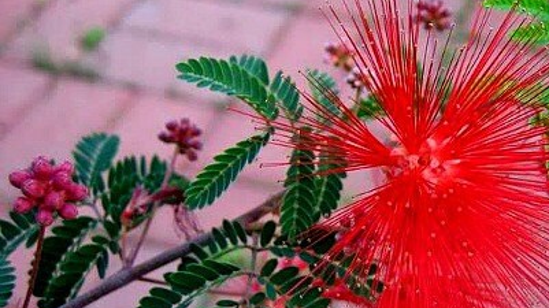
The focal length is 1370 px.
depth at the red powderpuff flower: 25.3 centimeters
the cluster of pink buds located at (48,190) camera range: 24.7 centimeters
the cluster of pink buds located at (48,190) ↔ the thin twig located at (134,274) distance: 3.4 centimeters
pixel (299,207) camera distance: 27.2 centimeters
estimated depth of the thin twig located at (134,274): 27.4 centimeters
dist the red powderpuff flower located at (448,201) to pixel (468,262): 1.2 centimeters
